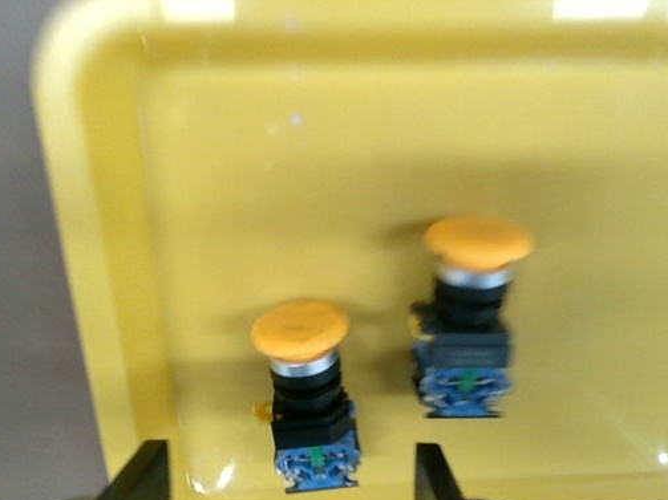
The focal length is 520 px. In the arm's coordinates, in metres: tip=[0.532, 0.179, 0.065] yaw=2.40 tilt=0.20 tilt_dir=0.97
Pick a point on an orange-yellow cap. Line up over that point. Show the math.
Orange-yellow cap: at (299, 330)
Where the gripper would land: (299, 398)
Error right in the picture ≈ 0.001 m
Error up in the picture ≈ 0.027 m
Picture right, in the arm's axes = (cos(yaw), sin(yaw)) = (cos(2.40), sin(2.40)) = (-0.737, 0.675)
Picture up, in the arm's axes = (-sin(yaw), cos(yaw)) = (-0.675, -0.737)
Move = error right * picture right + error up * picture up = 0.001 * (-0.737, 0.675) + 0.027 * (-0.675, -0.737) = (-0.019, -0.019) m
New position = tip + move = (0.532, 0.179) + (-0.019, -0.019) = (0.513, 0.160) m
Length of the move = sqrt((-0.019)^2 + (-0.019)^2) = 0.027 m
Lined up before moving (within 0.02 m)? 0.027 >= 0.02, so no
